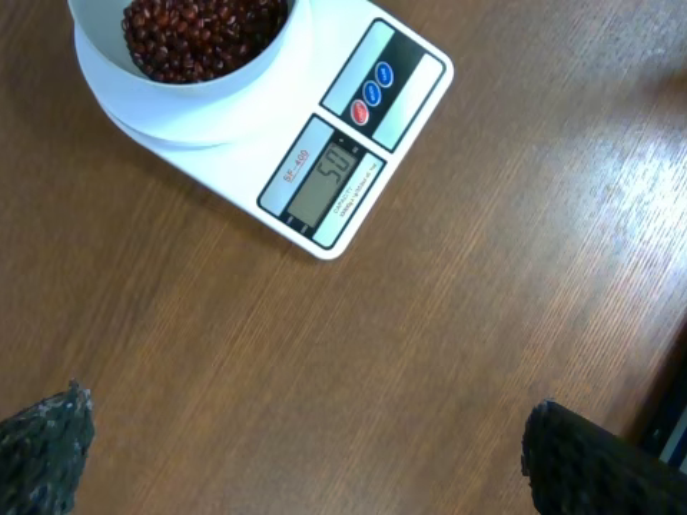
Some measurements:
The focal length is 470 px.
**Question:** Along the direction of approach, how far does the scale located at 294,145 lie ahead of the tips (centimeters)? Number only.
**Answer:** 21.9

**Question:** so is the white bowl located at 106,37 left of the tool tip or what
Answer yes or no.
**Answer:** yes

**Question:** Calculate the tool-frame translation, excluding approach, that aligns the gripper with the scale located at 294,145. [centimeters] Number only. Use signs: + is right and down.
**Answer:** (-1.3, -0.8)

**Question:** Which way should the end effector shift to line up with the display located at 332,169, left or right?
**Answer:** right

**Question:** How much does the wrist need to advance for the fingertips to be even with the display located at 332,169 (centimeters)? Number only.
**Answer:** 21.5

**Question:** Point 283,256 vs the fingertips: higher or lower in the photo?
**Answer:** higher

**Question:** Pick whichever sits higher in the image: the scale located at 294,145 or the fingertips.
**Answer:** the scale located at 294,145

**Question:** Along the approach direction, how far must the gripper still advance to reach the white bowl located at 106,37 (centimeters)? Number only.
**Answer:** 21.1

